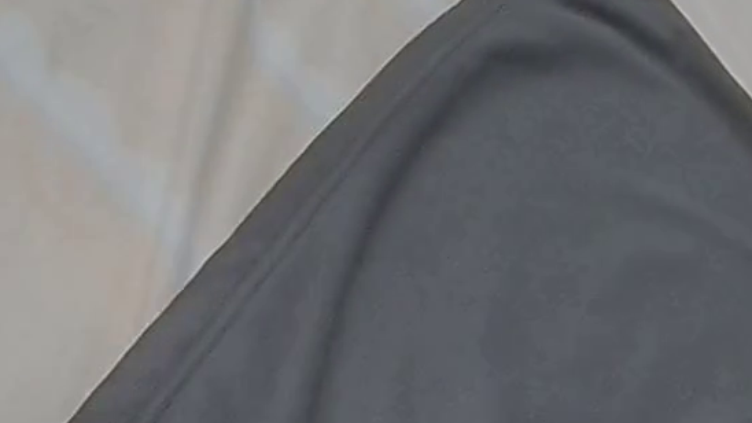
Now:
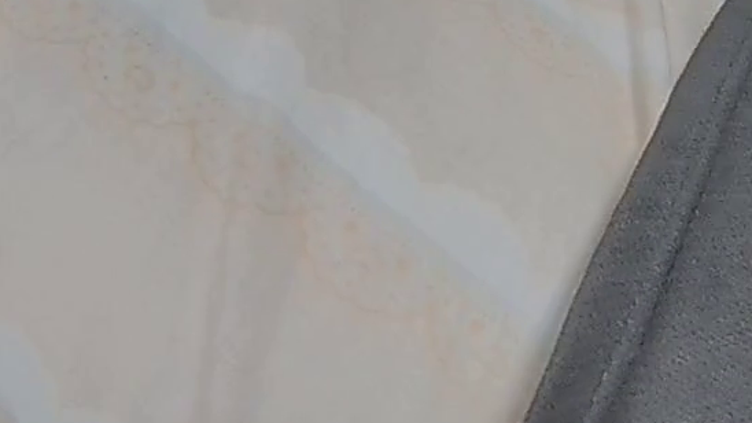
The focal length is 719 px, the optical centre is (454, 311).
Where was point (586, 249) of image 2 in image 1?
[49, 419]
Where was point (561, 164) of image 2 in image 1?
[46, 332]
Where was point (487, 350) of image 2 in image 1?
out of view
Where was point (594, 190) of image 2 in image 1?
[73, 359]
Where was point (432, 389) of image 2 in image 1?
out of view
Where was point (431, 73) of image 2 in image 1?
out of view
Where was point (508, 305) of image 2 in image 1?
out of view
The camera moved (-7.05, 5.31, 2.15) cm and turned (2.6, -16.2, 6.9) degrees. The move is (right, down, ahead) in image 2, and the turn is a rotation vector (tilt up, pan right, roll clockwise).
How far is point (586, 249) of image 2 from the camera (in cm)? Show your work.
Match in image 1: (49, 419)
Lens distortion: too large to triangulate
Depth ≈ 14.7 cm
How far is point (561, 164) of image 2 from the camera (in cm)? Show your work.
Match in image 1: (46, 332)
Lens distortion: too large to triangulate
Depth ≈ 15.3 cm
